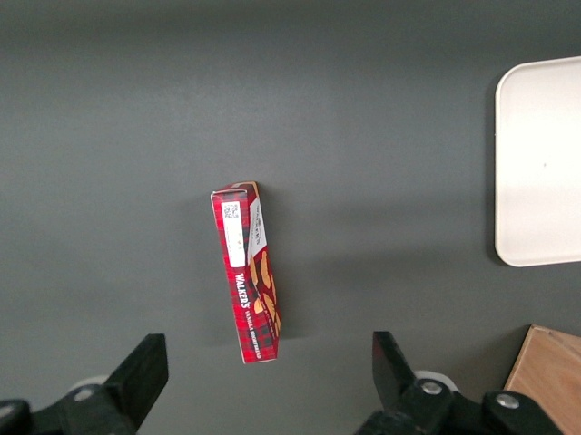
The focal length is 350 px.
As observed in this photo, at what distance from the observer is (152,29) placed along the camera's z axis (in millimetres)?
445

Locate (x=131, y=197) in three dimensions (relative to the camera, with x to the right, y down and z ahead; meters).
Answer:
(-0.227, -0.035, 0.491)

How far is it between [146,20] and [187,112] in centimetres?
12.2

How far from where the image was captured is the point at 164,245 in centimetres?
50.5

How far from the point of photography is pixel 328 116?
0.462 meters

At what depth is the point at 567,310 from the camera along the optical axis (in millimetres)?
511

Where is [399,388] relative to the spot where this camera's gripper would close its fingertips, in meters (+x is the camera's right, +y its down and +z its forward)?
(0.046, 0.000, -0.053)

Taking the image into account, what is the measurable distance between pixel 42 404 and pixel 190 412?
0.240 meters

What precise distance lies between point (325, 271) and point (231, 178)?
0.186m

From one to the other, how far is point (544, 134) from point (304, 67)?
325mm

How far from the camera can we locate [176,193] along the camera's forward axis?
0.489 metres

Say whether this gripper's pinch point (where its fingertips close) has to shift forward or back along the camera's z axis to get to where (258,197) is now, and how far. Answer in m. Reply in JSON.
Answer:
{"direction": "forward", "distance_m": 0.305}

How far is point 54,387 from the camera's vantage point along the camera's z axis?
1.840ft

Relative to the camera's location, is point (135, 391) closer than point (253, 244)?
Yes

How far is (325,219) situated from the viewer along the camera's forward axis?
0.491 meters

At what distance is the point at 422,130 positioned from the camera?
0.463 metres

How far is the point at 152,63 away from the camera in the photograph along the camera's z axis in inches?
17.86

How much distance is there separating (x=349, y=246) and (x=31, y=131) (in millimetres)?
464

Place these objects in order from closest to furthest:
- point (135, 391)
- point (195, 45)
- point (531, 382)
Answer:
point (135, 391) → point (195, 45) → point (531, 382)

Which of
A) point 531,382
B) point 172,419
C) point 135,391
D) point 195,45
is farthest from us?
point 172,419

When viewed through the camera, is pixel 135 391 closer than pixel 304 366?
Yes

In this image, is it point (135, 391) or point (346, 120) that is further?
point (346, 120)

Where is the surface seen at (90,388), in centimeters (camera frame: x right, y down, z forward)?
(-6.1, 5.0, 10.6)

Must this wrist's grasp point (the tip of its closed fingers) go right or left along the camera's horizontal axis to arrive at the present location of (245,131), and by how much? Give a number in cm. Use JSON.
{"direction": "left", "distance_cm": 5.1}

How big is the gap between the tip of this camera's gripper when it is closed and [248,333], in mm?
269

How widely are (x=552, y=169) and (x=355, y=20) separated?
326 millimetres

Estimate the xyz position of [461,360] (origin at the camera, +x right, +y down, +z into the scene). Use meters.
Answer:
(0.256, 0.210, 0.532)
